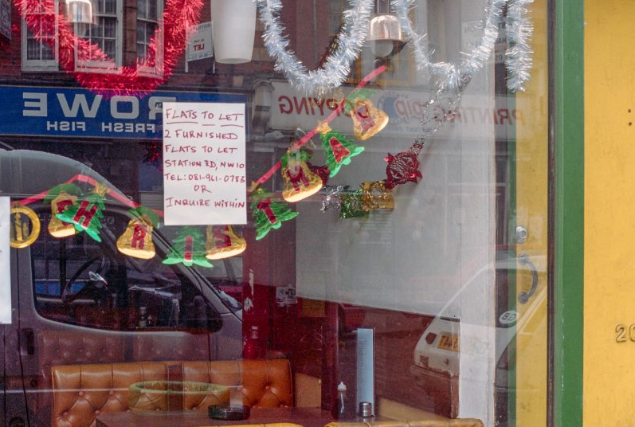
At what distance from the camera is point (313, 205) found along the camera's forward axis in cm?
552

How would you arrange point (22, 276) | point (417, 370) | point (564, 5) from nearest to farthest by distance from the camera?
point (564, 5)
point (417, 370)
point (22, 276)

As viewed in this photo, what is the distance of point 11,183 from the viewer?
16.9ft

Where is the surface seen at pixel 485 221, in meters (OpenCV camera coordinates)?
(0.75, 0.04, 4.58)

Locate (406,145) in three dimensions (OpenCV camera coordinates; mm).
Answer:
(454, -348, 5180)

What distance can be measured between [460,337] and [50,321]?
3.28 metres

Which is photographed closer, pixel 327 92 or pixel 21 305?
pixel 327 92

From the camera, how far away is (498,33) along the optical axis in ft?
14.8

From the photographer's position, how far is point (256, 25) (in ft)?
15.5

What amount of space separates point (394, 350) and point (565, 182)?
4.82ft

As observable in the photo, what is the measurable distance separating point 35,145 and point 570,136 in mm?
3434

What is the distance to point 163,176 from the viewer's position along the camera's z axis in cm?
458

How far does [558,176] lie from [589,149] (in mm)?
601

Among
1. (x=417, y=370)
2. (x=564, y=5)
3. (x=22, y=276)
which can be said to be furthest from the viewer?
(x=22, y=276)

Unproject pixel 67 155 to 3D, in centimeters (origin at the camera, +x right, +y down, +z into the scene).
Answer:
(-149, -34, 594)

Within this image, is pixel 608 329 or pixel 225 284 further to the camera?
pixel 225 284

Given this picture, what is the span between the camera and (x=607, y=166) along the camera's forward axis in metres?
4.70

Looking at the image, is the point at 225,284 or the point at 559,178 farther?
the point at 225,284

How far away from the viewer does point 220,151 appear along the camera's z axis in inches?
174

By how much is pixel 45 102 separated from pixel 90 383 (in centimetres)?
166

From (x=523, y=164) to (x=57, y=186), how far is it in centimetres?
250

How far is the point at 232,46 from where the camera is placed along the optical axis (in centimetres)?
473

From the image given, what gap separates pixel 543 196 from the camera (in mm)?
4232
